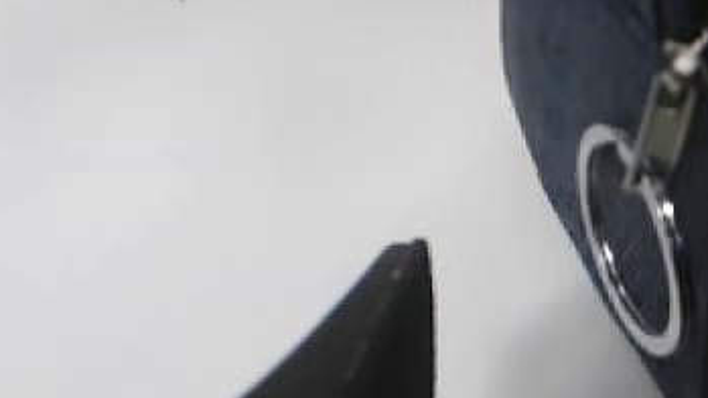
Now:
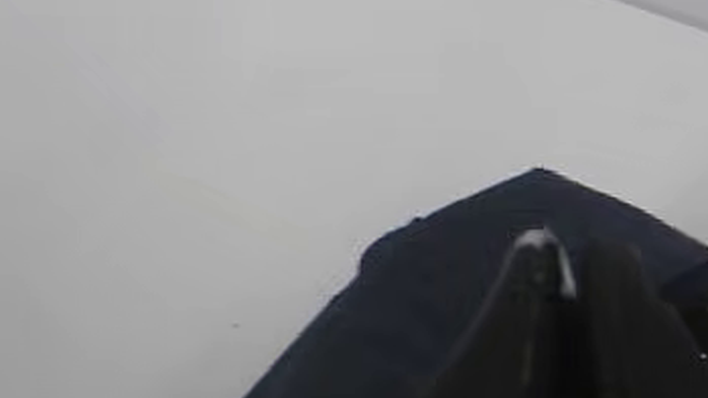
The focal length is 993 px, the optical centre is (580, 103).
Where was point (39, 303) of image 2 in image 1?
out of view
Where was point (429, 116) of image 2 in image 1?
out of view
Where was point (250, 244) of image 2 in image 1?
out of view
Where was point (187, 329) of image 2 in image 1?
out of view
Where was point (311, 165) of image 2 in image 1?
out of view
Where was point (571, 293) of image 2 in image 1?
on the gripper
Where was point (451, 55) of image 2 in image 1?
out of view
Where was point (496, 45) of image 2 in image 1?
out of view
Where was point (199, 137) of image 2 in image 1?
out of view
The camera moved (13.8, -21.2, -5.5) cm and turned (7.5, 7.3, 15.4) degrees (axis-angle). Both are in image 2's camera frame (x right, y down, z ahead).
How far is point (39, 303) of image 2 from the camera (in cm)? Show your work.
Same point in image 1: out of view, so can't triangulate
Estimated depth ≈ 41.4 cm
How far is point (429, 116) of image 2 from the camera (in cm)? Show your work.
Same point in image 1: out of view, so can't triangulate
Estimated depth ≈ 46.3 cm
